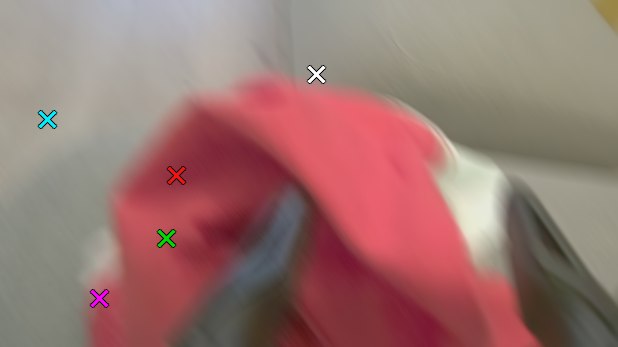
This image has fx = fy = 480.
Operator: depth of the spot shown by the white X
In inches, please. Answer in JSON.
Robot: {"result_in": 24.2}
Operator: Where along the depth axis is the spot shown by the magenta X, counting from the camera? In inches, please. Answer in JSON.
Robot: {"result_in": 7.8}
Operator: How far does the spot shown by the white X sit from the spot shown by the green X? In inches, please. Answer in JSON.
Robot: {"result_in": 19.7}
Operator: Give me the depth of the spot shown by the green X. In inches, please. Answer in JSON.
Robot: {"result_in": 5.4}
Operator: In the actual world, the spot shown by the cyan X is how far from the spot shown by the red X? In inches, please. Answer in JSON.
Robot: {"result_in": 27.4}
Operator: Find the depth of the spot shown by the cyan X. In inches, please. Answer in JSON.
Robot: {"result_in": 29.5}
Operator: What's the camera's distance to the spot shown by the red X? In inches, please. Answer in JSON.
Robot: {"result_in": 5.5}
